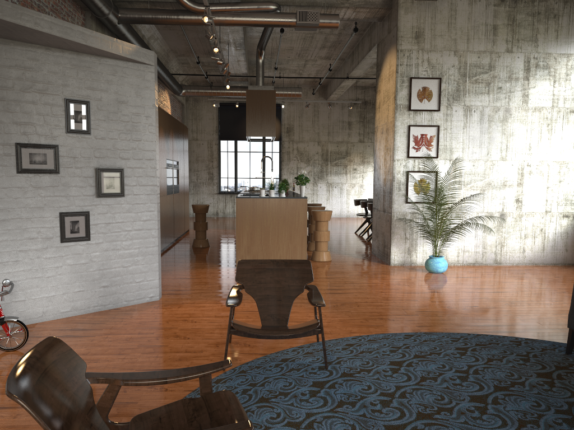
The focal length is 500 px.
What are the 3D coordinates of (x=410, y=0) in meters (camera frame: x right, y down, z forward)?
(2.15, -4.01, 8.64)

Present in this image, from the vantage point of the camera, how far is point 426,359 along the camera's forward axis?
14.4 ft

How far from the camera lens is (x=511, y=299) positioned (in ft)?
21.8

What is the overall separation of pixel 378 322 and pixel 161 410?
330 cm

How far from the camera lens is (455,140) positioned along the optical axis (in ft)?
29.3

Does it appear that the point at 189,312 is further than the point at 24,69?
Yes

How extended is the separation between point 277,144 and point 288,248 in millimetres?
11735

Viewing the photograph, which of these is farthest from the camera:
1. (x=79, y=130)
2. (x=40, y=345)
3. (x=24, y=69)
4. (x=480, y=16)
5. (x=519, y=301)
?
(x=480, y=16)

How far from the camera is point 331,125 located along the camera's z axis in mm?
19850

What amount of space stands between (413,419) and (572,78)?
816 cm

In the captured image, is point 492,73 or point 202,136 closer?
point 492,73

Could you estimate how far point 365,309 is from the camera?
6.05 metres

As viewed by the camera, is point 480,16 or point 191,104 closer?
point 480,16

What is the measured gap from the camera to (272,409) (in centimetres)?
342

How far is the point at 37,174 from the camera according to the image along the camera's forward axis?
528 centimetres

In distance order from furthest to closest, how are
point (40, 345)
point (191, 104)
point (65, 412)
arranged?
1. point (191, 104)
2. point (40, 345)
3. point (65, 412)

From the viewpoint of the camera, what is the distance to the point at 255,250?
8.73 meters

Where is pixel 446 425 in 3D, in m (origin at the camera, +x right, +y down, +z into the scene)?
(1.03, 1.26, 3.21)

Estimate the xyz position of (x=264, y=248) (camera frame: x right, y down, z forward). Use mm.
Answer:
(-399, 304, 8728)

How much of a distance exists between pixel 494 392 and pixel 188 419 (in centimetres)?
237

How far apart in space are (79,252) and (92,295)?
542 millimetres

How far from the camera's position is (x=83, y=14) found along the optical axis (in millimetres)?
8286

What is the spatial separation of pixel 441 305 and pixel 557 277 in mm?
3113
